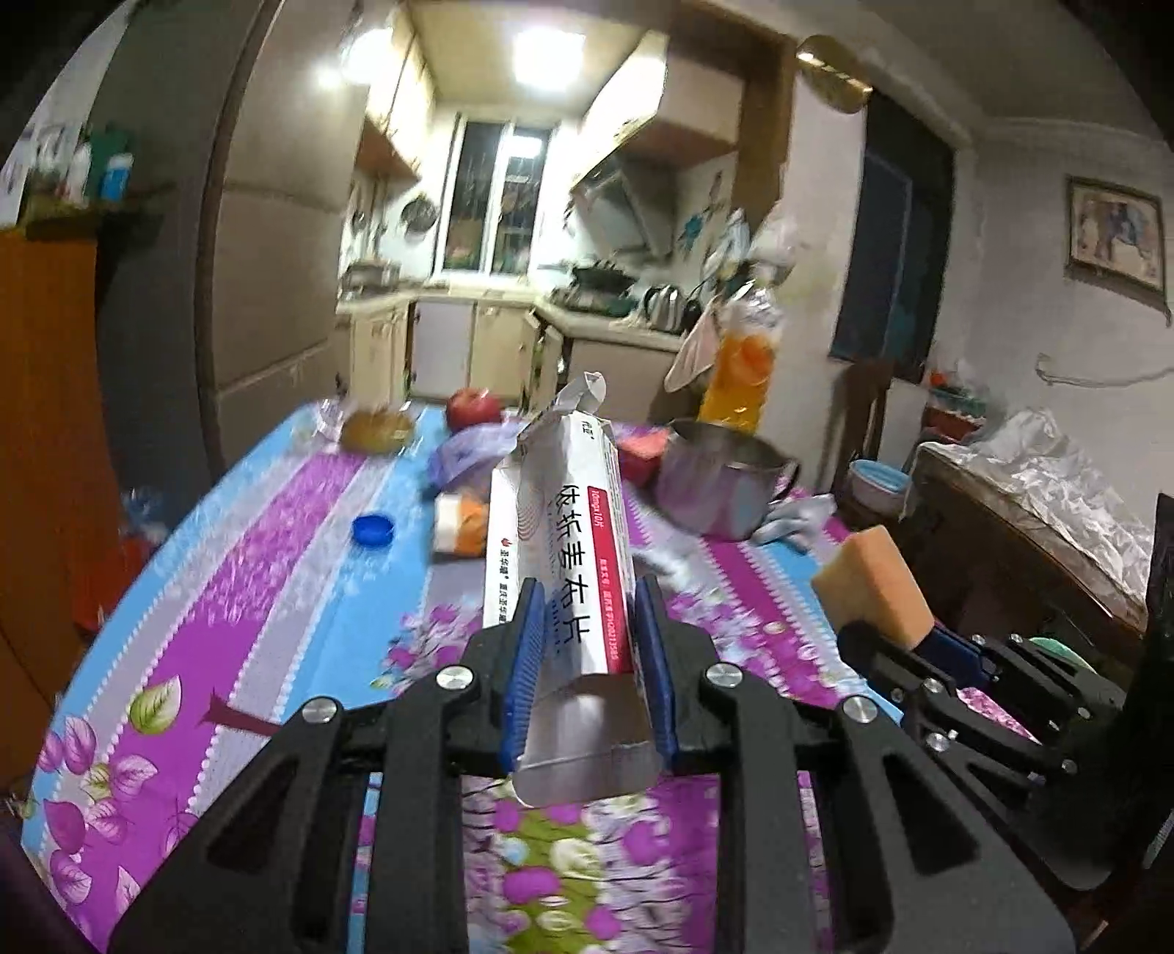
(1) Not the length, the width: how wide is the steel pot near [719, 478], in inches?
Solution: 5.0 inches.
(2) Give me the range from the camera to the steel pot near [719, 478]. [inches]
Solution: 17.2 inches.
